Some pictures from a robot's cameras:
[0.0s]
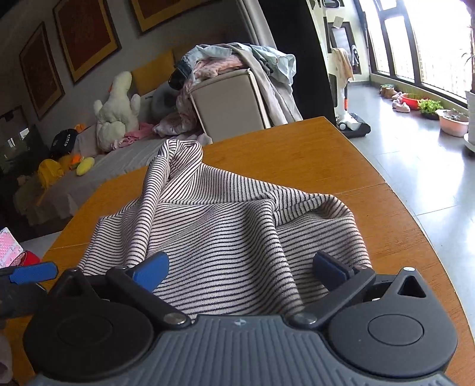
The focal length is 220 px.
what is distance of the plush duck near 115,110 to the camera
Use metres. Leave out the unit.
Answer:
1.294
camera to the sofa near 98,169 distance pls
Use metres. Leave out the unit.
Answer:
1.120
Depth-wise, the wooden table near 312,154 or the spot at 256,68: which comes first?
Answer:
wooden table near 312,154
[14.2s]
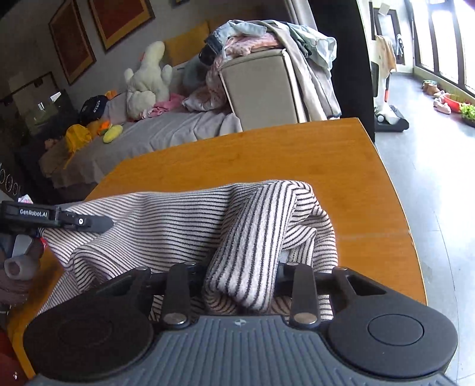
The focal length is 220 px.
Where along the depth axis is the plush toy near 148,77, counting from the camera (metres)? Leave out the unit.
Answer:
1.263
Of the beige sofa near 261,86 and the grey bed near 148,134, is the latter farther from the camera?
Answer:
Yep
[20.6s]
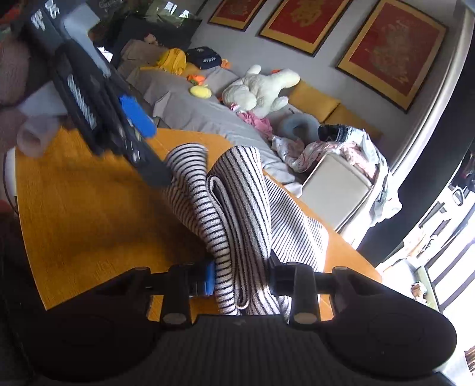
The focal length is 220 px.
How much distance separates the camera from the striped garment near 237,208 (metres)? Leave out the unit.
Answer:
0.127
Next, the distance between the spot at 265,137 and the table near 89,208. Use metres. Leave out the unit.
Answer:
1.198
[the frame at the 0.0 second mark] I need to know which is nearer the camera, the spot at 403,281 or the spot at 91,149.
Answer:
spot at 403,281
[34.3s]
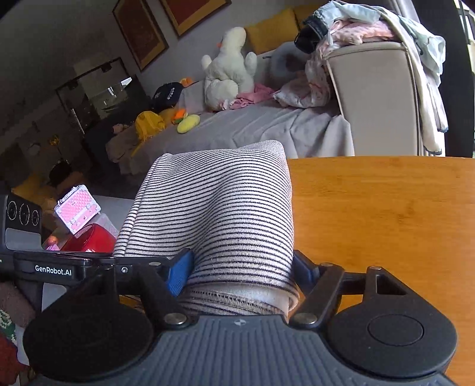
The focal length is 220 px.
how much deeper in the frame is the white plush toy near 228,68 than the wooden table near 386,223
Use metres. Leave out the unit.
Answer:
1.043
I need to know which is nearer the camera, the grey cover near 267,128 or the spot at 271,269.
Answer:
spot at 271,269
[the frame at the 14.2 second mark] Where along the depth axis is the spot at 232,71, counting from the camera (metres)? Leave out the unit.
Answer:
0.669
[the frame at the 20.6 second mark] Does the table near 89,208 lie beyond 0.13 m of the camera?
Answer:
Yep
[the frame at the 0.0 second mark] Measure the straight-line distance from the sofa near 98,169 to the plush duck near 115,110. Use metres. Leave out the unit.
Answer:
0.488
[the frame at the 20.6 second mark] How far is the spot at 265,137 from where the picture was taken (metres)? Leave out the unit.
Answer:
1.281
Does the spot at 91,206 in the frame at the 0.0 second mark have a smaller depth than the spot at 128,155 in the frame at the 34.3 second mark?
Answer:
Yep
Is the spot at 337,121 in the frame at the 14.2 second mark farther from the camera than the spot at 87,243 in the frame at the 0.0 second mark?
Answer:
Yep
